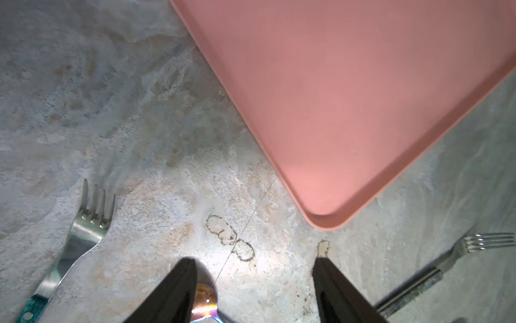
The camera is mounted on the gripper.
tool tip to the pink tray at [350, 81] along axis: 13.7cm
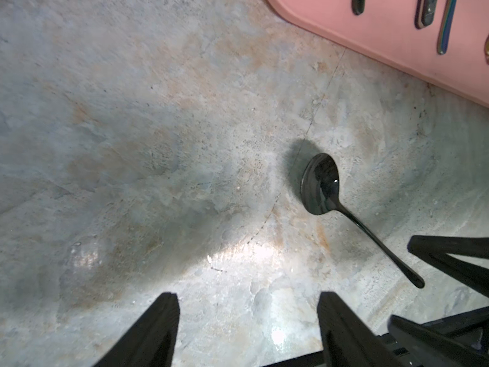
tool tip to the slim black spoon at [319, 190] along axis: 7.3cm
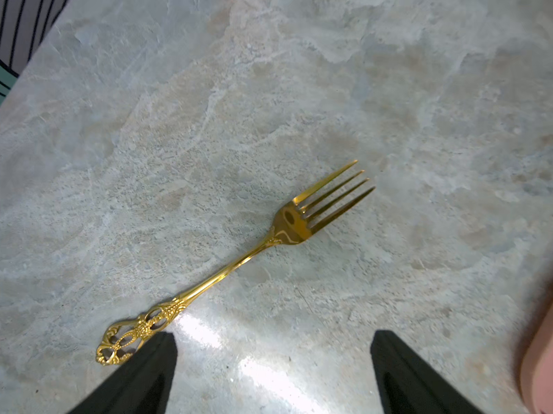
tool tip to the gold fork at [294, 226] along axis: 7.1cm
